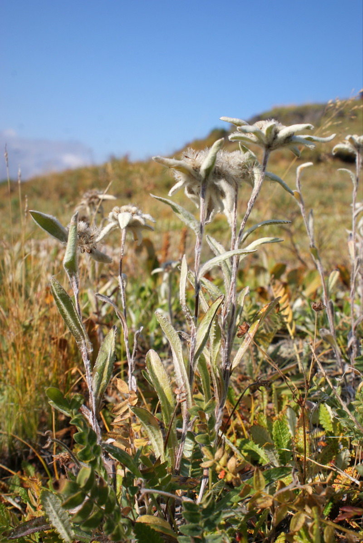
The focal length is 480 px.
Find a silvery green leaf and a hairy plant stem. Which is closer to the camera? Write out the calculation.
Silvery green leaf: at (176, 356), depth ≈ 19.5 cm
Hairy plant stem: at (321, 273), depth ≈ 28.2 cm
Comparison: 19.5 < 28.2
Closer to the camera: silvery green leaf
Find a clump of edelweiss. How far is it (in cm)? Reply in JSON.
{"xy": [273, 134], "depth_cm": 19.2}
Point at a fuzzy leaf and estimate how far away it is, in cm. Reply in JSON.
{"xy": [163, 395], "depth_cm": 20.0}
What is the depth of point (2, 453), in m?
0.29
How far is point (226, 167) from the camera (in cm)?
19.0
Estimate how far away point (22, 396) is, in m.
0.30
